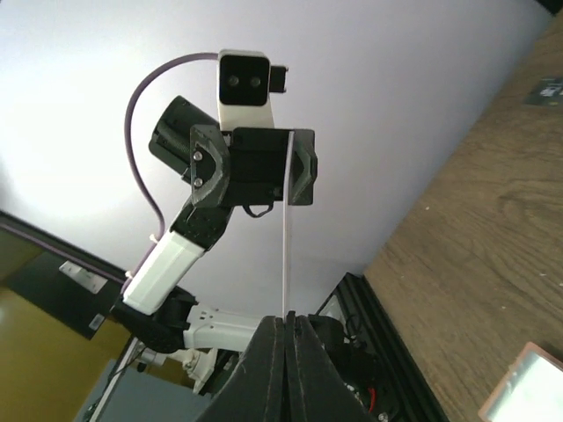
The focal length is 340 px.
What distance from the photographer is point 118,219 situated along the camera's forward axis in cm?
81.7

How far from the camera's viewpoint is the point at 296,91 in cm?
73.3

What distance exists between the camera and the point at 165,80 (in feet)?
2.257

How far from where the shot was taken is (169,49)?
0.685 meters

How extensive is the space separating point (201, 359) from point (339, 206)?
3.388 feet

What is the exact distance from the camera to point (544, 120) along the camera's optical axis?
54.5cm

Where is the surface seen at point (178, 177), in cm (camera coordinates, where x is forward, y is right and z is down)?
(77.0, -22.8, -7.6)

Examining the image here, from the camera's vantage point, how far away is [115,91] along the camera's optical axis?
70.8 centimetres

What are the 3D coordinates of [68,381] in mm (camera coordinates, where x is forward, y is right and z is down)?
(3063, -1910, 1545)

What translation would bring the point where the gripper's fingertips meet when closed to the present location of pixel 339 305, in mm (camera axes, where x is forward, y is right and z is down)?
(734, 142, 194)

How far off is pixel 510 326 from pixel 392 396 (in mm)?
207

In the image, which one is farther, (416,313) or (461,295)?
(416,313)

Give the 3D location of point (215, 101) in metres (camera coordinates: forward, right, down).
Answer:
(0.706, -0.133, -0.226)

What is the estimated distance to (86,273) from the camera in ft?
3.056

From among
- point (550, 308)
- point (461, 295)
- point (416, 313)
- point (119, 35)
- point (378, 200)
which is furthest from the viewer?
point (378, 200)

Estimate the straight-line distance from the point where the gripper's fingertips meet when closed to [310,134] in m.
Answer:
0.217

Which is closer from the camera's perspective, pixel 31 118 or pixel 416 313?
pixel 416 313

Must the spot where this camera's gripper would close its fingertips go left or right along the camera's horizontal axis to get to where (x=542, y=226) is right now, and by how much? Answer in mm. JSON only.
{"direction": "right", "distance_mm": 350}

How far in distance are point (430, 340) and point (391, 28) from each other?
0.602 meters

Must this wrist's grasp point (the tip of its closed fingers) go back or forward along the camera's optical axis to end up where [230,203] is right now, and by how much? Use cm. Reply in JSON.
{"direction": "forward", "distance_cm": 20.4}

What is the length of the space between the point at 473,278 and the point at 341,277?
40.0 centimetres

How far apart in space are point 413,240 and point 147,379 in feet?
11.257

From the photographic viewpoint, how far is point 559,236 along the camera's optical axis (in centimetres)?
42.7

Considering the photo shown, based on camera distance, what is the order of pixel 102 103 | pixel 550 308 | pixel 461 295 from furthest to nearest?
pixel 102 103 → pixel 461 295 → pixel 550 308

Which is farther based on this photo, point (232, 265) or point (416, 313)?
point (232, 265)

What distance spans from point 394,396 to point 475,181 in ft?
1.297

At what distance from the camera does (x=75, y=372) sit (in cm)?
315.2
